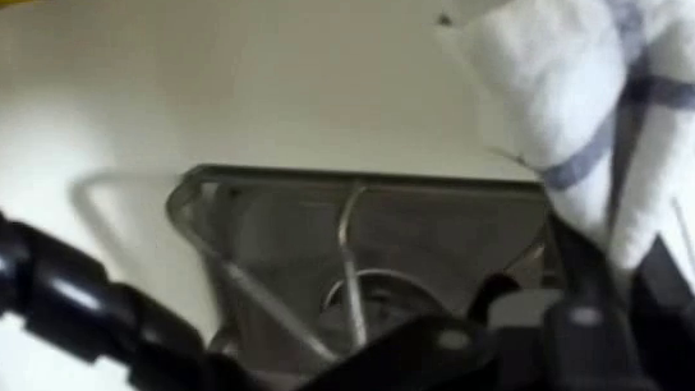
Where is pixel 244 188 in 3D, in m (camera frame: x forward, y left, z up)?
(0.501, 0.054, 0.004)

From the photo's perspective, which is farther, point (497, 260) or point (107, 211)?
point (107, 211)

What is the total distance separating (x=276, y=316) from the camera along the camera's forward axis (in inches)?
20.63

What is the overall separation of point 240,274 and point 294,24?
15.0 centimetres

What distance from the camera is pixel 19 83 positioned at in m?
0.504

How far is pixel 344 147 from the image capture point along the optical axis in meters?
0.460

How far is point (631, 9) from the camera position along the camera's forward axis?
14.9cm

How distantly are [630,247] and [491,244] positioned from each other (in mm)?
308

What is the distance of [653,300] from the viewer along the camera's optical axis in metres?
0.135

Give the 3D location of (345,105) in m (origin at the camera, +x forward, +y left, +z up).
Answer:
(0.448, 0.000, 0.043)

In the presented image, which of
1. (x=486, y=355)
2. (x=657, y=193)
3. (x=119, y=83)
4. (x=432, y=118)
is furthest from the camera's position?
(x=119, y=83)

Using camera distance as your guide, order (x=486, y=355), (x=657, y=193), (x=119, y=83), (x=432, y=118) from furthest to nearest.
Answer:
(x=119, y=83)
(x=432, y=118)
(x=657, y=193)
(x=486, y=355)

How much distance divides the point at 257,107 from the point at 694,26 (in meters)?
0.338

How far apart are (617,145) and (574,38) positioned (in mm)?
23

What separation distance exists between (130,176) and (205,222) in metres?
0.049

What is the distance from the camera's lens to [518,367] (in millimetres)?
123

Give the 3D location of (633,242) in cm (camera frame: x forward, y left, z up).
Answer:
(14.8, -4.6, -0.8)

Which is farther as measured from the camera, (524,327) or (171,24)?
(171,24)

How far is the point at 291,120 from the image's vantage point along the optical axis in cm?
46.7

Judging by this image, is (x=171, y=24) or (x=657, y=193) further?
(x=171, y=24)

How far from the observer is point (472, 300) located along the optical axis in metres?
0.445

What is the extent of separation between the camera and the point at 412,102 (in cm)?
43.1

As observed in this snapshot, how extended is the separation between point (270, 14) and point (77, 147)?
0.152m
